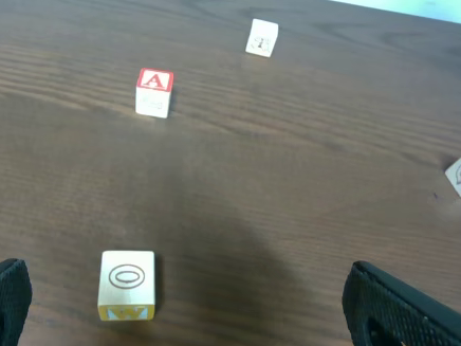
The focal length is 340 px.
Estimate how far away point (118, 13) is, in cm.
43.4
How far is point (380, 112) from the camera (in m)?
0.37
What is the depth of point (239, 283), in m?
0.22
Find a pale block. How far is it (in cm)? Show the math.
Pixel: (262, 36)
Edge pixels: (258, 55), (266, 22)
Apparent size = sqrt((266 - 258)^2 + (55 - 22)^2) = 34 px
Physical size: about 3.7 cm
Depth = focal length * physical size / apparent size = 340 * 3.7 / 34 = 37.0 cm
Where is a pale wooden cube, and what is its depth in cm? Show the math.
Pixel: (154, 82)
Edge pixels: (150, 116), (156, 70)
Apparent size = sqrt((156 - 150)^2 + (116 - 70)^2) = 46 px
Physical size: about 4.1 cm
Depth = focal length * physical size / apparent size = 340 * 4.1 / 46 = 30.3 cm
